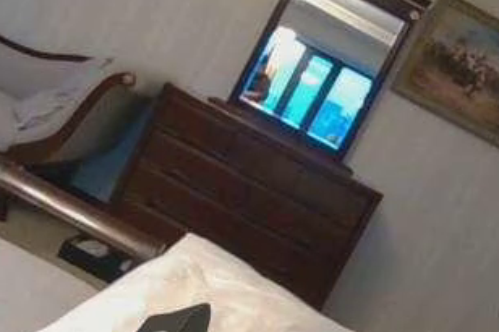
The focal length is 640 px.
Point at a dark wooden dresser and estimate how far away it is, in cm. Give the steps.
Position in the image: (206, 174)
Endpoints: (138, 145), (350, 250)
Apparent size = sqrt((350 - 138)^2 + (250 - 145)^2) = 237 px
True size ≈ 109.9 cm
Distance from the camera = focal length * true size / apparent size = 640 * 109.9 / 237 = 296.8 cm
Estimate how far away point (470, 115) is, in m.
3.42
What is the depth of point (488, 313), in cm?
348.5
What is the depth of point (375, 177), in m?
3.44
